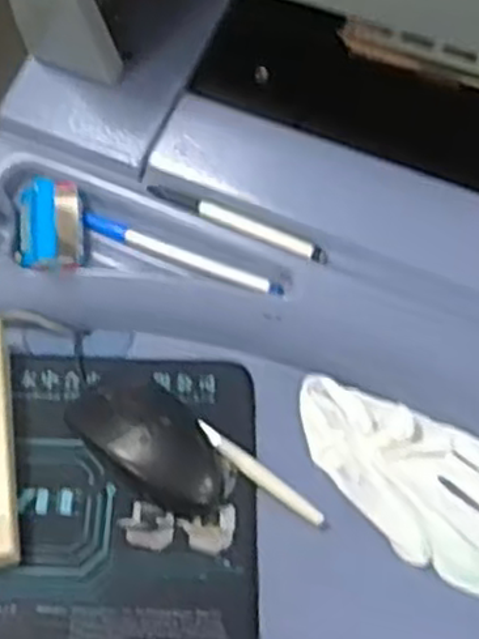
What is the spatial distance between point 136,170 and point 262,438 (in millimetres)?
202

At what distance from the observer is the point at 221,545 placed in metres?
0.54

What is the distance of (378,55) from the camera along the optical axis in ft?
1.98

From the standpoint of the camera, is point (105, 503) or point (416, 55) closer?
point (105, 503)

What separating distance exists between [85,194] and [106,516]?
219 millimetres

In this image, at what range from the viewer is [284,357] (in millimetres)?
591

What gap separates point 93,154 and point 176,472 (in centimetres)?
22.9

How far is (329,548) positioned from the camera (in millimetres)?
543

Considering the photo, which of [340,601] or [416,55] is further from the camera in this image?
[416,55]

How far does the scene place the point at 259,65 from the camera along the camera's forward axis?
2.019 feet

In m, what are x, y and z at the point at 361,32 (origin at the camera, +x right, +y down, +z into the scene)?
(0.087, -0.204, 0.609)

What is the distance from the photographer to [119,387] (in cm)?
57.2

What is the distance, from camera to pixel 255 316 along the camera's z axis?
23.15 inches

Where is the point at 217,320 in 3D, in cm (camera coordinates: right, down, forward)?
(-1.5, 0.0, 59.7)

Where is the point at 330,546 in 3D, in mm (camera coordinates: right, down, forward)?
(53, 134, 543)

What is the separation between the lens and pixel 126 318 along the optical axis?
609 millimetres

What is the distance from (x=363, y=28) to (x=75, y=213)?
24.3cm

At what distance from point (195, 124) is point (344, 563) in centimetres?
30.6

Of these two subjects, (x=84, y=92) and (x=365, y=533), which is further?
(x=84, y=92)

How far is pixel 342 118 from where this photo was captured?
0.62 m

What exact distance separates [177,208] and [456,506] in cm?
25.9
